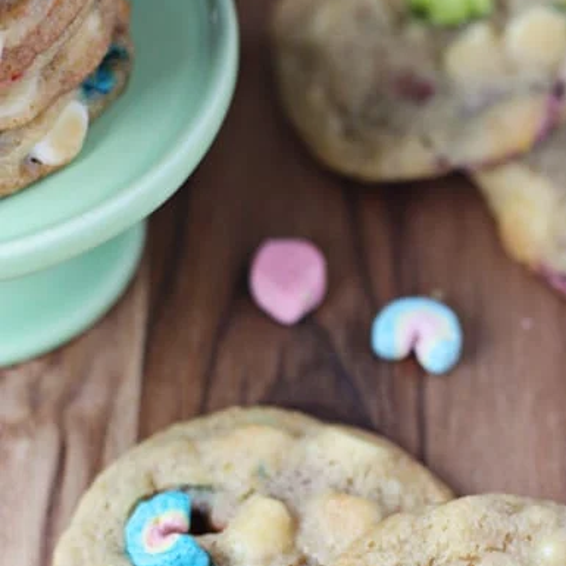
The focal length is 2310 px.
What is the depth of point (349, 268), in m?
0.42
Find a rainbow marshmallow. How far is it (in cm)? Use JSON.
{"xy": [165, 540], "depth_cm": 36.6}
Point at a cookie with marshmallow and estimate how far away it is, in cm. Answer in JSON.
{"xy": [225, 560], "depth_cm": 36.8}
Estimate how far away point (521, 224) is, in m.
0.41
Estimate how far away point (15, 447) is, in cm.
39.1
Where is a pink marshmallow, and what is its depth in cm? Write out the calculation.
Position in the image: (288, 278)
Edge pixels: (284, 325), (291, 238)
Size in pixels = √((291 - 284)² + (325 - 238)²) = 87 px
Real size ≈ 1.6 cm
Distance = focal length · real size / size in pixels = 2310 · 1.6 / 87 = 42.5 cm
